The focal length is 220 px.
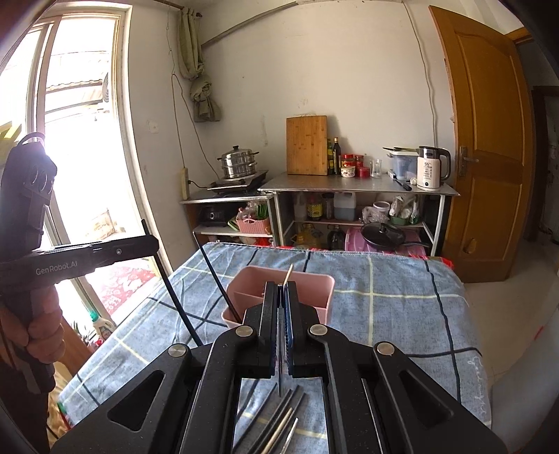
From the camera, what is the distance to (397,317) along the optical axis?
350 millimetres

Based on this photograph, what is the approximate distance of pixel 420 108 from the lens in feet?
3.535

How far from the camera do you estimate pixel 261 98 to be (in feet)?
4.720

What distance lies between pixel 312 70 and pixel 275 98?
373 mm

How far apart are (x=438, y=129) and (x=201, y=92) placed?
6.071ft

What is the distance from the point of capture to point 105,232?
10.059 ft

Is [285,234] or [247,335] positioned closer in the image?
[247,335]

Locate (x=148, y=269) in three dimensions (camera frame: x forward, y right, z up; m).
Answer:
(1.875, -1.307, -0.351)

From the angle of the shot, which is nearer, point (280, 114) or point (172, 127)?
point (172, 127)

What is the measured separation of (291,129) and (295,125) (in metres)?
0.040

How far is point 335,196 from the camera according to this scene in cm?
147.3

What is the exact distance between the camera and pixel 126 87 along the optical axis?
872 mm

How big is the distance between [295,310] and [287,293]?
16 millimetres

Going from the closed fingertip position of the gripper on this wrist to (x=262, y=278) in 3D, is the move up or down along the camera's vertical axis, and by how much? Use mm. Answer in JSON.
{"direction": "down", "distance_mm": 34}

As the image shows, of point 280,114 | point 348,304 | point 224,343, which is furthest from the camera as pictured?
point 280,114

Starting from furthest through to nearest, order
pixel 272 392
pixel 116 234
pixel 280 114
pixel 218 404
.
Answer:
pixel 116 234
pixel 280 114
pixel 272 392
pixel 218 404

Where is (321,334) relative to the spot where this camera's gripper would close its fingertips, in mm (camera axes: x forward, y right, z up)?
(-53, 16, -2)

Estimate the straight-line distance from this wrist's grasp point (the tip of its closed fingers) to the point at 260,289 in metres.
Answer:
0.231

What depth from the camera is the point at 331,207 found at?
5.052ft

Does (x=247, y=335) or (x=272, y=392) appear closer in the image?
(x=247, y=335)

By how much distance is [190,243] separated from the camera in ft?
5.345

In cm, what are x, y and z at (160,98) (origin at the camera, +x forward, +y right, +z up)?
(113.1, -83.1, 96.8)

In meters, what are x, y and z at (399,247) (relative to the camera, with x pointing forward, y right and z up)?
(1.184, 0.754, -0.079)

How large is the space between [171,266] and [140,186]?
24.98 inches

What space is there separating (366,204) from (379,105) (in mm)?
752

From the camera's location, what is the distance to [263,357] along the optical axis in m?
0.069

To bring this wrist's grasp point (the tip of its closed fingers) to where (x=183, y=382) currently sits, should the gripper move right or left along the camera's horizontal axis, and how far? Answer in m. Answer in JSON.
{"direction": "left", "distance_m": 0.033}
